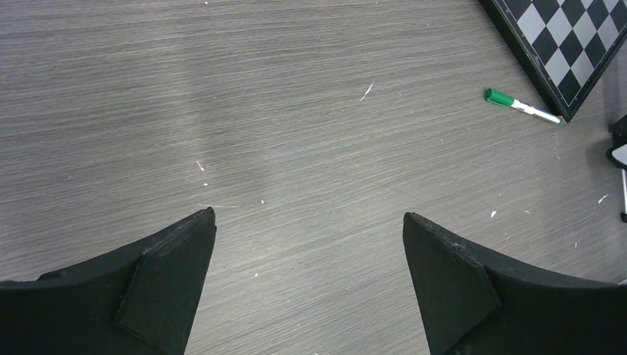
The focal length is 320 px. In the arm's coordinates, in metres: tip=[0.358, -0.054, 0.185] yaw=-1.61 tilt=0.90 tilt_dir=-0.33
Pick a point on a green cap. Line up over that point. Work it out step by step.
Green cap: pixel (497, 97)
Where the gripper would land: (250, 194)
Offset right in the image ≈ 0.303 m
Offset up in the image ≈ 0.115 m
Image right, in the arm's axes = (cos(yaw), sin(yaw)) = (cos(-1.61), sin(-1.61)) = (-0.039, -0.999)
Image up, in the arm's axes = (-sin(yaw), cos(yaw)) = (0.999, -0.039)
Move = offset right × image right + offset up × image up = 0.303 × (-0.039, -0.999) + 0.115 × (0.999, -0.039) = (0.103, -0.307) m
Goal = tip + move = (0.358, -0.054) + (0.103, -0.307) = (0.461, -0.361) m
Distance to move = √(0.103² + (-0.307)²) = 0.324 m
Lined up before the move (within 0.02 m)? 0.324 ≥ 0.02, so no
